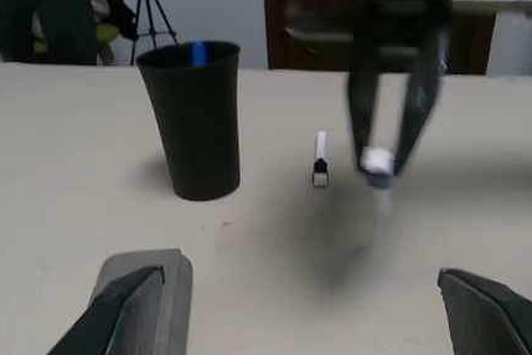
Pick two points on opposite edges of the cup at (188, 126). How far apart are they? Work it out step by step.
Real size ~ 13.2 cm
Edge pixels: (188, 42), (188, 199)
Size in the image = 199 - 42 = 157 px
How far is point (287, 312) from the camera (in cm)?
29.5
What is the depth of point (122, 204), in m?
0.425
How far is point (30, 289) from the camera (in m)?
0.334
